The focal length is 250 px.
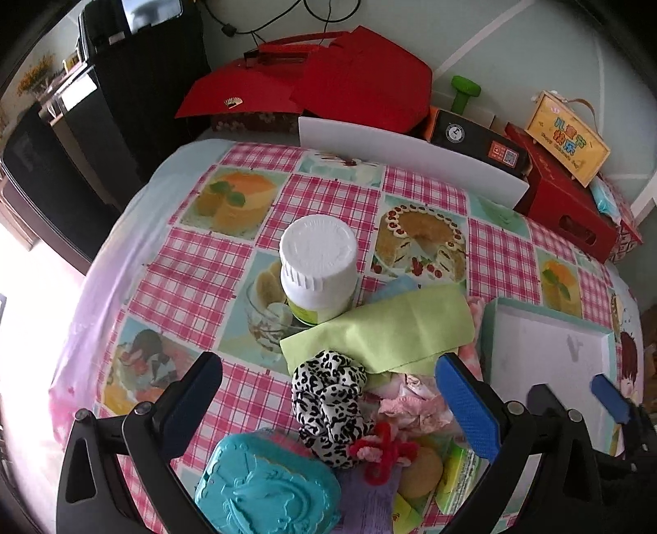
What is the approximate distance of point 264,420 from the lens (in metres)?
0.20

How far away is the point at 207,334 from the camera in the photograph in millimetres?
228

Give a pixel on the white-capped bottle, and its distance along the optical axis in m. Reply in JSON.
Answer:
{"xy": [318, 269], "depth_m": 0.150}

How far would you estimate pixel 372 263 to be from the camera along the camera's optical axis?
0.876 ft

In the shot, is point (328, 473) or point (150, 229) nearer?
point (328, 473)

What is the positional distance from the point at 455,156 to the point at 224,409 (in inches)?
17.53

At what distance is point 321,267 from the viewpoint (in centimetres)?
15.0

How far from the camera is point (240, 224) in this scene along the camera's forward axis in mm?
283

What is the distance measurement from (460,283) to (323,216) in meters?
0.18

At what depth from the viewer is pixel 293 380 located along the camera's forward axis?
0.18 meters

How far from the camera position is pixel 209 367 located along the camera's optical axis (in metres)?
0.09

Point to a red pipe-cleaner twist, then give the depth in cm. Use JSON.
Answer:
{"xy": [384, 450], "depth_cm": 14.3}

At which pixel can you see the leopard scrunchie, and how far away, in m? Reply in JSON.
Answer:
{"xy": [329, 401], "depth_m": 0.166}

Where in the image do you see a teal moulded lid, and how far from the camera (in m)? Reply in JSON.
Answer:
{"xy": [267, 489], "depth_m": 0.103}

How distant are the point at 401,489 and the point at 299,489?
11.3cm

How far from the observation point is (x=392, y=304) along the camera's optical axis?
0.20 meters

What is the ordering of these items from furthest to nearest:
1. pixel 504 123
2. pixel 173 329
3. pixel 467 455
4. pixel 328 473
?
pixel 504 123 → pixel 173 329 → pixel 467 455 → pixel 328 473

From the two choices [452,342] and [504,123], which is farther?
[504,123]

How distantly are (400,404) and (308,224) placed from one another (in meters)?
0.14

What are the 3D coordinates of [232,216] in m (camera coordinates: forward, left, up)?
(0.288, 0.117, 0.081)

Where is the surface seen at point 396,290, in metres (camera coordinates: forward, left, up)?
(0.234, -0.065, -0.007)

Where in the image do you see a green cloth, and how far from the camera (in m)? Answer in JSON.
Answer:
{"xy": [384, 331], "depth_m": 0.187}
